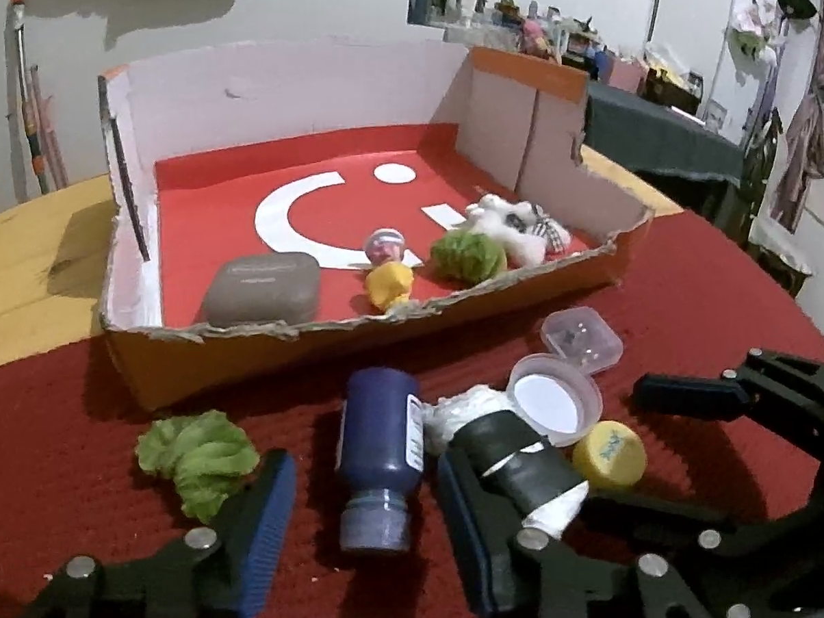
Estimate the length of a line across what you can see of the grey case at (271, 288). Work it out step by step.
Real size ≈ 4.7 cm
Endpoints: (206, 292), (320, 286)
Size in the image = √((320 − 206)² + (292 − 286)²) = 114 px
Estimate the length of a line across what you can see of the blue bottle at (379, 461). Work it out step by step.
Real size ≈ 2.6 cm
Endpoints: (336, 461), (423, 461)
Size in the image = 423 − 336 = 87 px
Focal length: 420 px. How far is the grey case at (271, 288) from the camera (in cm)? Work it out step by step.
Distance = focal length × real size / size in the image = 420 × 4.7 / 114 = 17.3 cm
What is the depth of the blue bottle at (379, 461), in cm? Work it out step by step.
Distance = focal length × real size / size in the image = 420 × 2.6 / 87 = 12.6 cm
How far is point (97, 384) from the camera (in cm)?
15.8
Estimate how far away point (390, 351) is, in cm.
18.0
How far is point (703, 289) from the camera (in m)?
0.245
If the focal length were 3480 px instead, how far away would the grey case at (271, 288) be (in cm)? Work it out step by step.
Distance = focal length × real size / size in the image = 3480 × 4.7 / 114 = 143.5 cm
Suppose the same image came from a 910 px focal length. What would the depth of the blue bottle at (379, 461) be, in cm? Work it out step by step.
Distance = focal length × real size / size in the image = 910 × 2.6 / 87 = 27.2 cm
